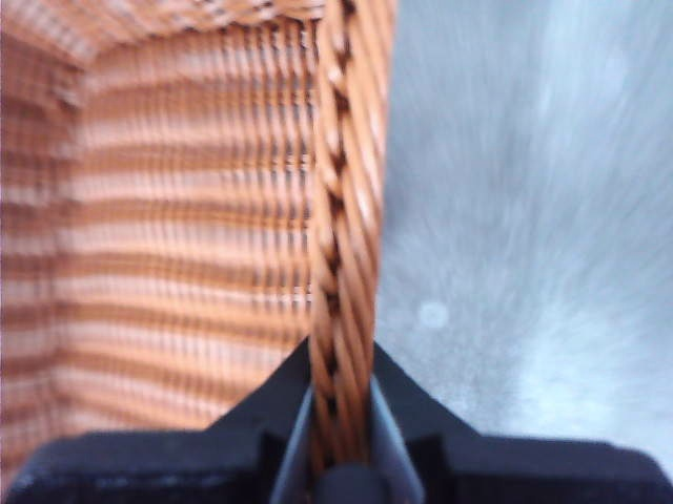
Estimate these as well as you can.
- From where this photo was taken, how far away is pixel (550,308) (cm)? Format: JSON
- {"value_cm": 17.2}
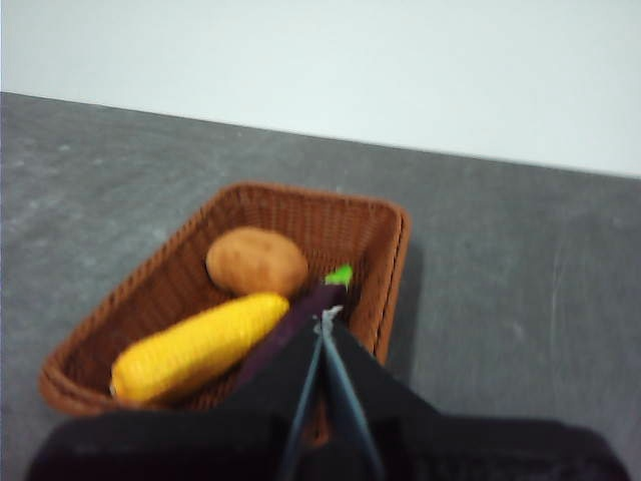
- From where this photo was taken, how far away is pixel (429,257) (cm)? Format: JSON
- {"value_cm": 48.5}
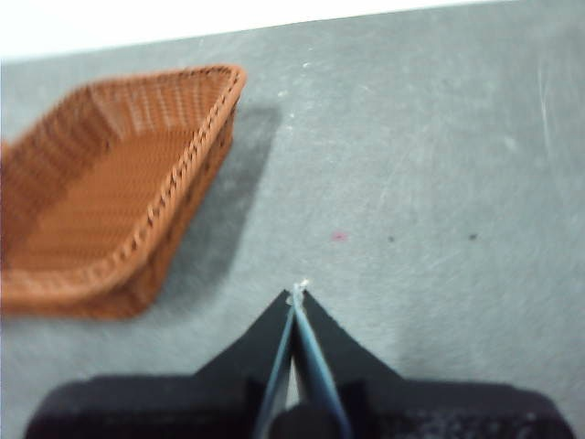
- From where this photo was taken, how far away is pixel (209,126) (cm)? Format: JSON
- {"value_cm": 32.2}
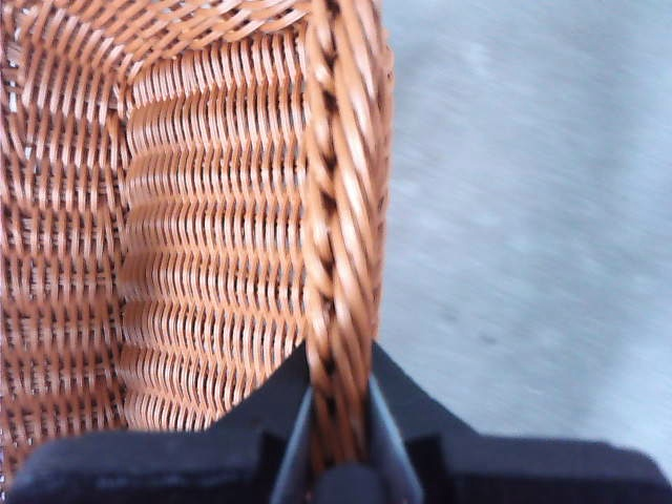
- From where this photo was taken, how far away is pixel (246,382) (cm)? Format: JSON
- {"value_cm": 18.3}
